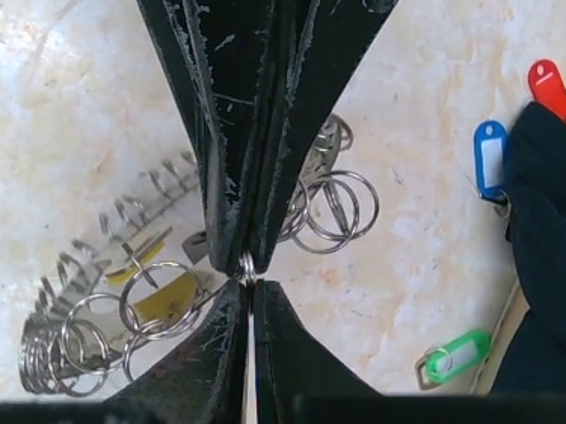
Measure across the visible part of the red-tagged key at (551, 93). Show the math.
Actual span ≈ 4.2 cm
Edge pixels: (536, 63), (565, 121)
Apparent span = √((565 − 536)² + (121 − 63)²) = 65 px
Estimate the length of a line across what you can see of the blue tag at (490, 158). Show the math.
Actual span ≈ 4.9 cm
Edge pixels: (490, 121), (490, 199)
Apparent span = 199 − 121 = 78 px
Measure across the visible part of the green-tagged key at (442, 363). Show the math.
Actual span ≈ 5.4 cm
Edge pixels: (418, 375), (489, 342)
Apparent span = √((489 − 418)² + (375 − 342)²) = 78 px
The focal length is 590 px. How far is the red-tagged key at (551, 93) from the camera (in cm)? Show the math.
Distance from the camera = focal length × actual span / apparent span = 590 × 4.2 / 65 = 38.1 cm
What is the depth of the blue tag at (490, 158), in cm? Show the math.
Distance from the camera = focal length × actual span / apparent span = 590 × 4.9 / 78 = 37.1 cm
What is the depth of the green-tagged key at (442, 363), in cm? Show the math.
Distance from the camera = focal length × actual span / apparent span = 590 × 5.4 / 78 = 40.8 cm
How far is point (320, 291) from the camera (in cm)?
35.2
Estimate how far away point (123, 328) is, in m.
0.318
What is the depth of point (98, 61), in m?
0.290
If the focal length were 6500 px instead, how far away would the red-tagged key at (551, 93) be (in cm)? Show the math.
Distance from the camera = focal length × actual span / apparent span = 6500 × 4.2 / 65 = 420.0 cm
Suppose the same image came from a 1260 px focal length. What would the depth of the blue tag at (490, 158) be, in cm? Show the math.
Distance from the camera = focal length × actual span / apparent span = 1260 × 4.9 / 78 = 79.2 cm
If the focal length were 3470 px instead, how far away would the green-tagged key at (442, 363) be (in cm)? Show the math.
Distance from the camera = focal length × actual span / apparent span = 3470 × 5.4 / 78 = 240.2 cm
